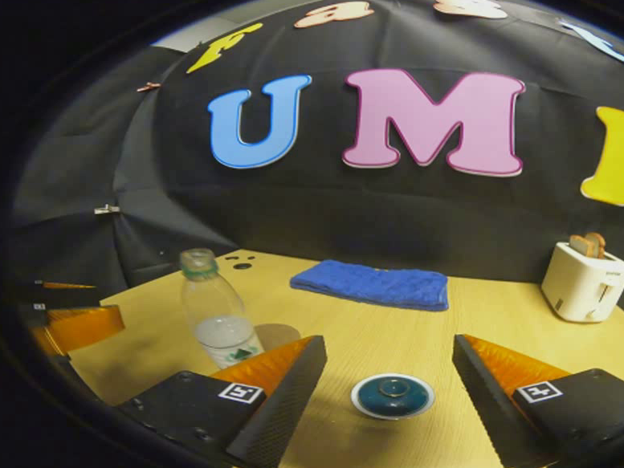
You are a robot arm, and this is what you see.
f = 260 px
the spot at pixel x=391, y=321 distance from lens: 410 mm
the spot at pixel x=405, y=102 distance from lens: 461 mm
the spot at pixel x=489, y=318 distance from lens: 369 mm
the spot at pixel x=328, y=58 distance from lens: 498 mm
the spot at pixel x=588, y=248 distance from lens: 275 mm
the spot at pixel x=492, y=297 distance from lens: 440 mm
